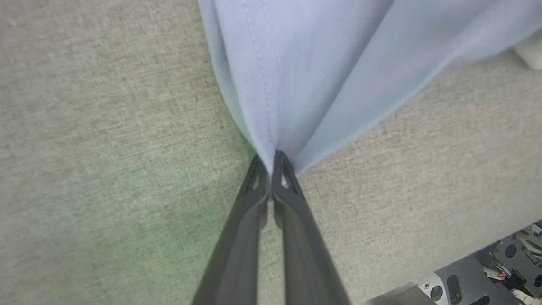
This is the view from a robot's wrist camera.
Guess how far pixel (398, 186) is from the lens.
11.2cm
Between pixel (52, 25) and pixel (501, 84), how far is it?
18.7cm
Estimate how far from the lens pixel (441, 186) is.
11.7cm
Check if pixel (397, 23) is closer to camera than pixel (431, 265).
yep
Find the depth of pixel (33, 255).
8.7cm
